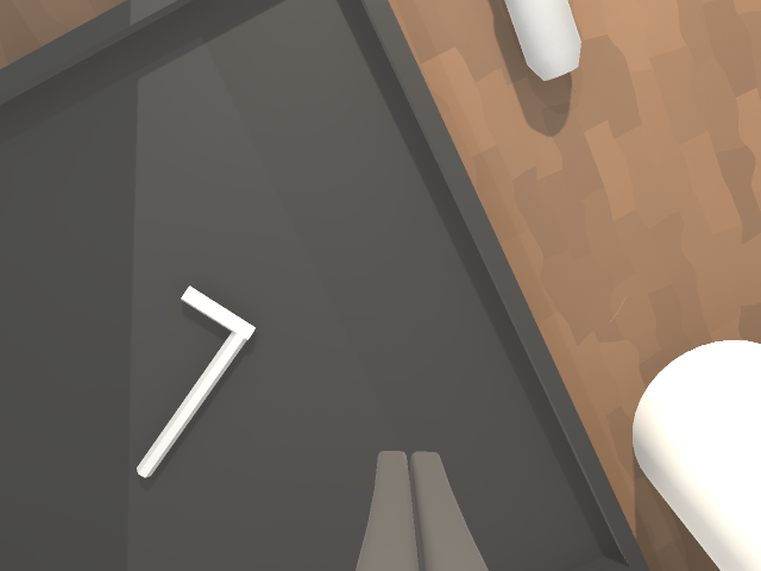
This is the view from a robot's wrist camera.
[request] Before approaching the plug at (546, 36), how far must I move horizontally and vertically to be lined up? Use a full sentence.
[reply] To center the plug at (546, 36) on the tool axis, the gripper moves 4.9 centimeters to the right and 9.8 centimeters up.
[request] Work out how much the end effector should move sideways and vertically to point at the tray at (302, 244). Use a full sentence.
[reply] The horizontal and vertical correction to target the tray at (302, 244) is 3.3 centimeters to the left and 2.8 centimeters up.
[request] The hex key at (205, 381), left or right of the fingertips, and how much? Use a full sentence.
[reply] To line the gripper up with the hex key at (205, 381), it needs to move 7.0 centimeters to the left.
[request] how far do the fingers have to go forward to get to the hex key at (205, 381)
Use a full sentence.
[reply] In the gripper's forward direction, the gap from the tips to the hex key at (205, 381) measures 10.8 centimeters.
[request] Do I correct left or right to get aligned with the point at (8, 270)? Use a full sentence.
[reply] Compared with the jaws, the point at (8, 270) is off to the left.
